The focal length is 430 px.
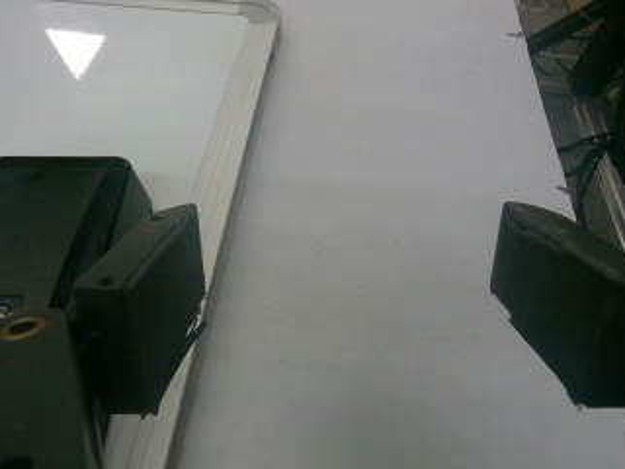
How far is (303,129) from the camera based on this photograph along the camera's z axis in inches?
8.26

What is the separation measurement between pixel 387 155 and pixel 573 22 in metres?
1.11

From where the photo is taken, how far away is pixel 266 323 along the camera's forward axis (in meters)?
0.15

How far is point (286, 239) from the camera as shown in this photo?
0.575ft

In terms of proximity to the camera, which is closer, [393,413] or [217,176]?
[393,413]

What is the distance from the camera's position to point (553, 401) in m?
0.14

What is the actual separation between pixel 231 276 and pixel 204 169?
0.167 feet

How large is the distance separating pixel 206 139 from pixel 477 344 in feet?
0.48

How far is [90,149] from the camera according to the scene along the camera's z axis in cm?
19.5

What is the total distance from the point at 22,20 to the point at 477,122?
0.26m

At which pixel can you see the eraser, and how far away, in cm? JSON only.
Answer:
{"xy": [22, 235], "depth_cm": 12.9}

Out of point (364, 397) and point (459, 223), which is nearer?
point (364, 397)

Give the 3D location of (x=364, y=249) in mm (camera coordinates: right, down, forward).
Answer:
(21, 6, 174)

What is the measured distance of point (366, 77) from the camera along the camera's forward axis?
234 millimetres

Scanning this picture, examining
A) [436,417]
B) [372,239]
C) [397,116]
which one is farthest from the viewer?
[397,116]

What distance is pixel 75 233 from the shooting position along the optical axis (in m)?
0.13

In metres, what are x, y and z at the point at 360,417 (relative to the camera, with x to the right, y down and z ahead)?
(0.016, 0.060, 0.138)

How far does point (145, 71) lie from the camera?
8.87 inches
